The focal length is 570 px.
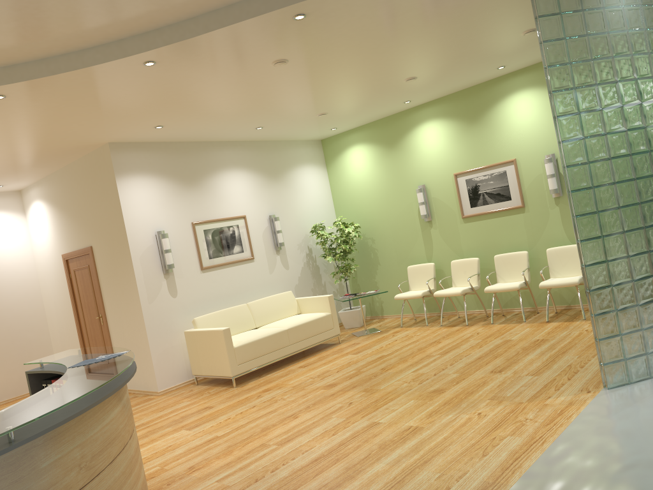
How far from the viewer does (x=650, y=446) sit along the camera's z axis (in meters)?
3.43

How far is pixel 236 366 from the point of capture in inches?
277

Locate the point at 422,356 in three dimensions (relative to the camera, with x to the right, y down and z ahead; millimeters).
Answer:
(1137, 1326, 6698)

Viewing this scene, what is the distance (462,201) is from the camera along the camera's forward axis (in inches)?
338

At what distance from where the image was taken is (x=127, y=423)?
319 centimetres

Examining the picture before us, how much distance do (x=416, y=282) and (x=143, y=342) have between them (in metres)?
4.25

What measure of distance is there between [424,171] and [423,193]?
35cm

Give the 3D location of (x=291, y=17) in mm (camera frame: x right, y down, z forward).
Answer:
(-271, -1770, 4404)

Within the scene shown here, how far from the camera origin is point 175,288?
775 centimetres

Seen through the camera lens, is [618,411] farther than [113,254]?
No

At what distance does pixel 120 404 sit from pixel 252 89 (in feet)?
13.2

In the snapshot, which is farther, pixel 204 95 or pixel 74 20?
pixel 204 95

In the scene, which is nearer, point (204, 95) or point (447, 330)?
point (204, 95)

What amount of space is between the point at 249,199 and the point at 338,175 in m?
1.98

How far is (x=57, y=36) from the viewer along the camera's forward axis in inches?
168

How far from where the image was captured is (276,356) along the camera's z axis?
7524mm

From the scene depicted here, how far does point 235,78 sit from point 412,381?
140 inches

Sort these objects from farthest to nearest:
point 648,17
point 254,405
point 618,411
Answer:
point 254,405
point 648,17
point 618,411

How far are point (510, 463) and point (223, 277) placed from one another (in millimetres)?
5561

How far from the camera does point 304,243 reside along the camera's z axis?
9.67 m

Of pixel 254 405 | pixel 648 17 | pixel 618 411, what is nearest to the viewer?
pixel 618 411

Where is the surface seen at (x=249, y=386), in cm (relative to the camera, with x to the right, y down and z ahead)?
(-94, 173, 689)

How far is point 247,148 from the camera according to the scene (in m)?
9.01
